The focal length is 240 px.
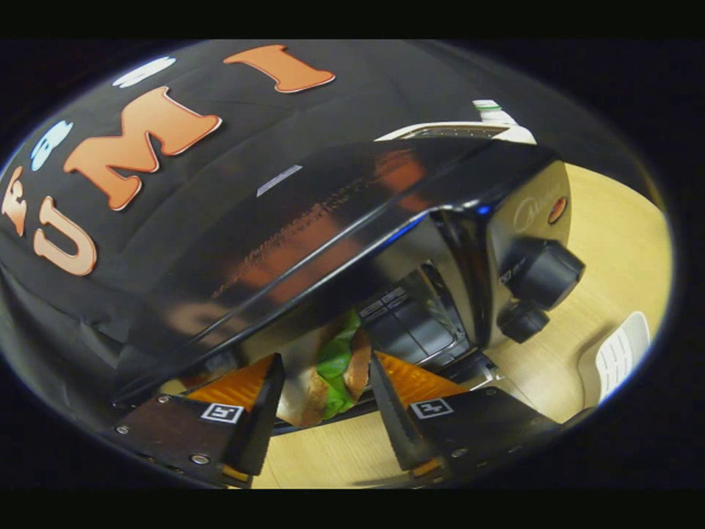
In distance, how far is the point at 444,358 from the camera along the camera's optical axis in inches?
6.75

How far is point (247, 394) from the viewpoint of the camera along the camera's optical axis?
82 millimetres

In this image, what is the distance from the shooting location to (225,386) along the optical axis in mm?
85

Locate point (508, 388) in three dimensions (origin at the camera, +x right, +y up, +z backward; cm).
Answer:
(13.6, -11.4, -14.4)

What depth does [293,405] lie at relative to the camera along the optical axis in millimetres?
126

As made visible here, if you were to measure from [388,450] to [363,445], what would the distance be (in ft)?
0.091

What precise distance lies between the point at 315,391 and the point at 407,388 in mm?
68

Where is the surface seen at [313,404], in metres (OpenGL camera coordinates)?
(-0.022, -0.102, -0.127)

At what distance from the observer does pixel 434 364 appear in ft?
0.570

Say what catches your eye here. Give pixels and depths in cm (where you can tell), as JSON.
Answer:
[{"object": "light wooden table", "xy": [610, 242]}, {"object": "food", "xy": [335, 366], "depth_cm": 13.5}, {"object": "black toaster oven", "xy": [316, 220]}, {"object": "white appliance", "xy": [456, 133]}]

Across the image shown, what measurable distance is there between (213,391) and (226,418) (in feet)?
0.104

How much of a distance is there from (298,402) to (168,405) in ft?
0.297

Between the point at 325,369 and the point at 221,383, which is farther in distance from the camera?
the point at 325,369

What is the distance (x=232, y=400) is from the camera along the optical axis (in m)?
0.075

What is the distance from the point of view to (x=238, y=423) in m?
0.056

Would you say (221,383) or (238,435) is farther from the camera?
(221,383)

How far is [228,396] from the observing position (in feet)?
0.254
